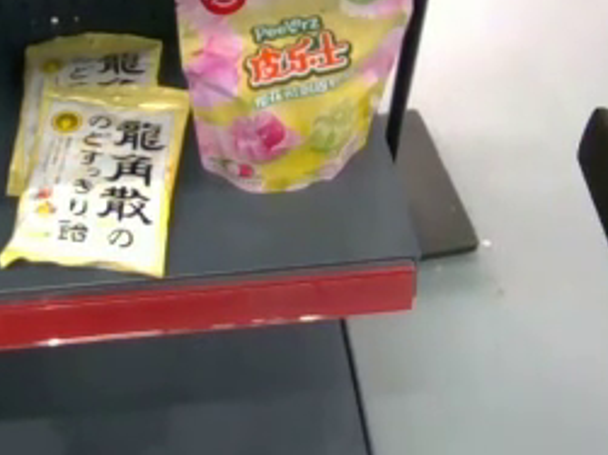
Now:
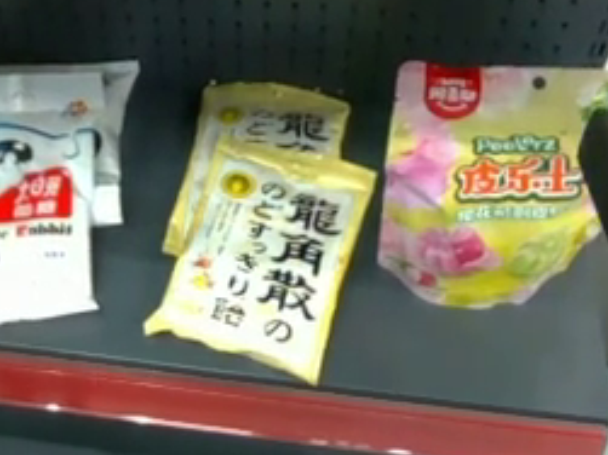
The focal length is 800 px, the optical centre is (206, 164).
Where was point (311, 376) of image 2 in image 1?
[156, 271]
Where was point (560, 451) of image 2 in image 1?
[379, 292]
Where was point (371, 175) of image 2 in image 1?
[186, 94]
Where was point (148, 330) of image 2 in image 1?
[3, 262]
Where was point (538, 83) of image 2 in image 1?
out of view
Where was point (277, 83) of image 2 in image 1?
[92, 33]
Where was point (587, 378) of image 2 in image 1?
[391, 225]
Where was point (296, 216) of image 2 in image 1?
[124, 140]
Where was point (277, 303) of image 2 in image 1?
[116, 215]
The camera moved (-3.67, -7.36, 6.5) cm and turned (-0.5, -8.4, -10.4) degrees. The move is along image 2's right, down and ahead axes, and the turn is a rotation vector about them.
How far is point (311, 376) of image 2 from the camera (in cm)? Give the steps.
Match in image 1: (156, 271)
Lens distortion: small
With the camera's turn undone = (156, 271) rotated by (0.5, 8.4, 10.4) degrees = (255, 264)
Shift in y = 264 - 376 = -112 px
Pixels from centre = 264 - 164 = 100 px
Depth = (focal length * move down - pixels from centre * move ahead) / shift = (800 * (-7.36) - 100 * 6.5) / (-112) = (-5888 - 650) / (-112) = -6538 / (-112) = 58.4 cm
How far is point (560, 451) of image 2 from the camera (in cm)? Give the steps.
Match in image 1: (379, 292)
Lens distortion: small
With the camera's turn undone = (379, 292) rotated by (0.5, 8.4, 10.4) degrees = (479, 331)
Shift in y = 331 - 451 = -120 px
Pixels from centre = 331 - 164 = 167 px
Depth = (focal length * move down - pixels from centre * move ahead) / shift = (800 * (-7.36) - 167 * 6.5) / (-120) = (-5888 - 1085.5) / (-120) = -6973.5 / (-120) = 58.1 cm
